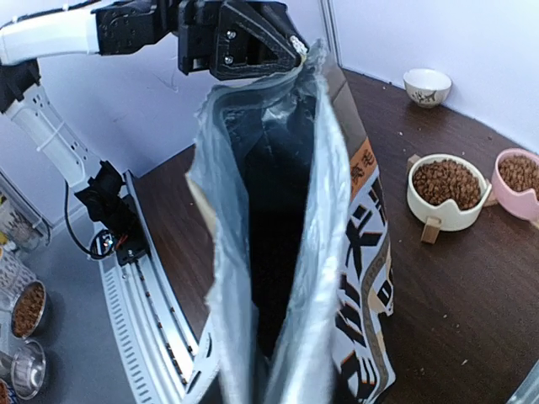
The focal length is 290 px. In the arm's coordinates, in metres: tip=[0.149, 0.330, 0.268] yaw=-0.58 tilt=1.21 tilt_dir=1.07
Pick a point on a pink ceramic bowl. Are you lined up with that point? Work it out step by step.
Pink ceramic bowl: at (520, 204)
Going straight down, the gripper lands at: (328, 401)
Gap right in the image ≈ 0.330 m
Gap up in the image ≈ 0.191 m
Image right, in the arm's axes = (cos(yaw), sin(yaw)) = (cos(-0.58), sin(-0.58)) = (0.836, -0.548)
Image up, in the arm's axes = (-sin(yaw), cos(yaw)) = (0.548, 0.836)
Move = gap right · image right + gap up · image up = 0.330 · (0.836, -0.548) + 0.191 · (0.548, 0.836) = (0.381, -0.021) m
Goal = tip + move = (0.149, 0.330) + (0.381, -0.021) = (0.530, 0.309) m
Distance to move = √(0.381² + (-0.021)²) = 0.382 m
Lined up (within 0.02 m)? 0.382 ≥ 0.02, so no
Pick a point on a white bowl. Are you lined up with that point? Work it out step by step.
White bowl: at (456, 219)
Going straight down, the gripper lands at: (328, 401)
Gap right in the image ≈ 0.206 m
Gap up in the image ≈ 0.193 m
Image right, in the arm's axes = (cos(yaw), sin(yaw)) = (cos(-0.58), sin(-0.58)) = (0.836, -0.548)
Image up, in the arm's axes = (-sin(yaw), cos(yaw)) = (0.548, 0.836)
Move = gap right · image right + gap up · image up = 0.206 · (0.836, -0.548) + 0.193 · (0.548, 0.836) = (0.278, 0.048) m
Goal = tip + move = (0.149, 0.330) + (0.278, 0.048) = (0.427, 0.378) m
Distance to move = √(0.278² + 0.048²) = 0.282 m
Lined up (within 0.02 m)? 0.282 ≥ 0.02, so no
